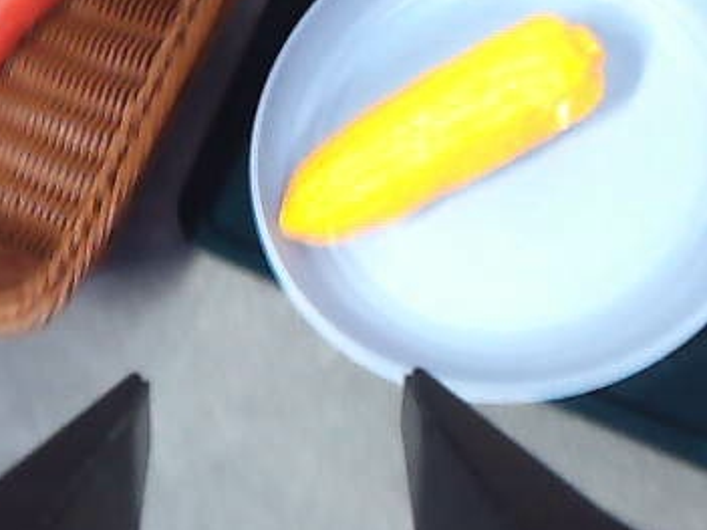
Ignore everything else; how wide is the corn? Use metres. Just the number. 0.043
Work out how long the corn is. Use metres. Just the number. 0.135
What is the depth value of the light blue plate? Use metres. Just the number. 0.339
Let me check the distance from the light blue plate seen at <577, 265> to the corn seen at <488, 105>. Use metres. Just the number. 0.070
